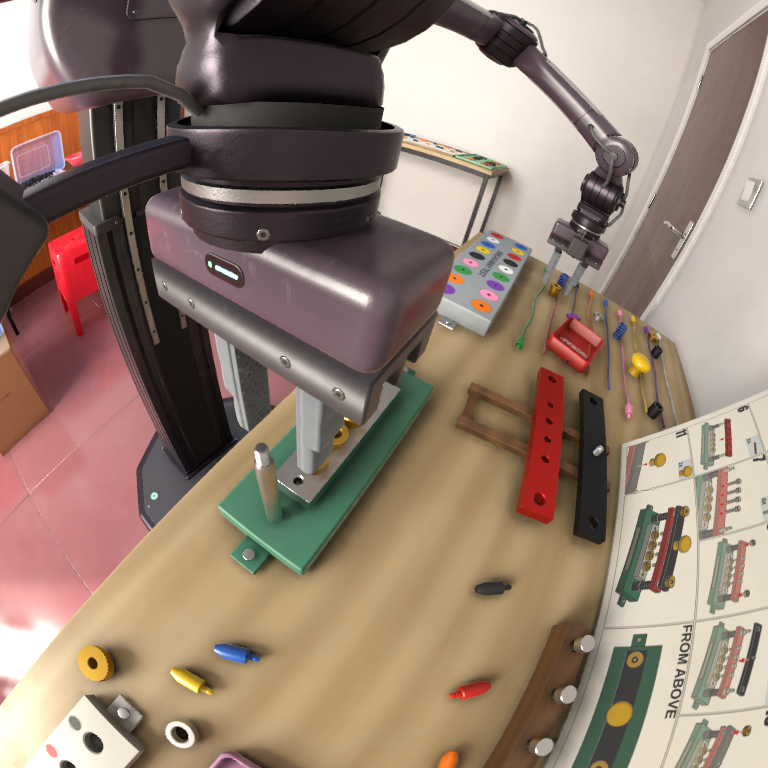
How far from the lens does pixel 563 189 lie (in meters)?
1.84

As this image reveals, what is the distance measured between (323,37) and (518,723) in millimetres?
375

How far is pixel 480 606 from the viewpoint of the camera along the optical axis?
0.24 metres

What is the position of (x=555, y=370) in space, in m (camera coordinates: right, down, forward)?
(0.250, -0.020, 0.474)

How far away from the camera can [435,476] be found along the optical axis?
322 mm

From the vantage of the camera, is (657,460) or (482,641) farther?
(657,460)

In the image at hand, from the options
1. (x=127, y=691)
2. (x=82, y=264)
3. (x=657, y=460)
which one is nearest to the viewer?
(x=127, y=691)

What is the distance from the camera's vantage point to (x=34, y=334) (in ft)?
4.12

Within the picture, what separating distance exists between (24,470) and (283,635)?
4.819 ft

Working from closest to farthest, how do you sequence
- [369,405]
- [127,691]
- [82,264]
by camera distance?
[369,405] → [127,691] → [82,264]

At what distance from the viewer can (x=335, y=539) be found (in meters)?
0.26

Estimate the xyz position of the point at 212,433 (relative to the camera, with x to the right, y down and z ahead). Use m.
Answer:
(-0.422, 0.122, 0.796)

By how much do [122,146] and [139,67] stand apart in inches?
8.35

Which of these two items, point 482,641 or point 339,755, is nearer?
point 339,755

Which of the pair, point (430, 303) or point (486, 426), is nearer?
point (430, 303)

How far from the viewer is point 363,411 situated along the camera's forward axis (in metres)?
0.10

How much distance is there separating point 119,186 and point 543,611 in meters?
0.36

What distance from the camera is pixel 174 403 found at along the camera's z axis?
0.63m

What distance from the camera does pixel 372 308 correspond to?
0.08 meters

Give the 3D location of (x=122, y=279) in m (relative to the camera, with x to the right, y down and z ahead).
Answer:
(-0.383, -0.153, 0.404)

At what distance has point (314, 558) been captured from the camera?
0.24 meters

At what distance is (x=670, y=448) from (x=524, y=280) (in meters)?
0.45

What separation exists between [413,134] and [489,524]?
262.3cm
